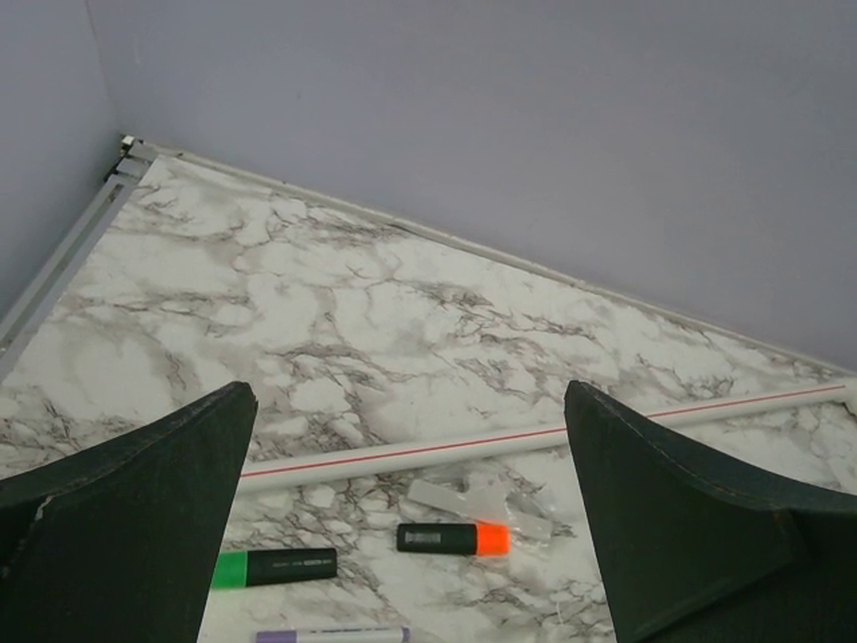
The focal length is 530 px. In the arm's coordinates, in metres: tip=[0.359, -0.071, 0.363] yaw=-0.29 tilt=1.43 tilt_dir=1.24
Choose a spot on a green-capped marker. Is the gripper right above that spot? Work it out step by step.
Green-capped marker: at (275, 569)
Spot straight below the gripper: (307, 559)
Error right in the image: about -0.024 m
Error up in the image: about -0.009 m
Image right, in the arm's axes = (cos(yaw), sin(yaw)) = (cos(-0.29), sin(-0.29)) = (0.958, -0.286)
Image up, in the arm's axes = (-sin(yaw), cos(yaw)) = (0.286, 0.958)
Move = error right * image right + error up * image up = -0.024 * (0.958, -0.286) + (-0.009) * (0.286, 0.958) = (-0.026, -0.002) m
Target = tip + move = (0.359, -0.071) + (-0.026, -0.002) = (0.333, -0.073) m
Distance to move = sqrt((-0.026)^2 + (-0.002)^2) = 0.026 m
Lined up (within 0.02 m)? 0.026 >= 0.02, so no
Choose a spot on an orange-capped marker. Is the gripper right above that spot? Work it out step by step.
Orange-capped marker: at (455, 540)
Spot straight below the gripper: (307, 559)
Error right in the image: about 0.131 m
Error up in the image: about 0.021 m
Image right, in the arm's axes = (cos(yaw), sin(yaw)) = (cos(-0.29), sin(-0.29)) = (0.958, -0.286)
Image up, in the arm's axes = (-sin(yaw), cos(yaw)) = (0.286, 0.958)
Move = error right * image right + error up * image up = 0.131 * (0.958, -0.286) + 0.021 * (0.286, 0.958) = (0.132, -0.017) m
Target = tip + move = (0.359, -0.071) + (0.132, -0.017) = (0.491, -0.088) m
Distance to move = sqrt(0.132^2 + (-0.017)^2) = 0.133 m
Lined up (within 0.02 m)? 0.133 >= 0.02, so no
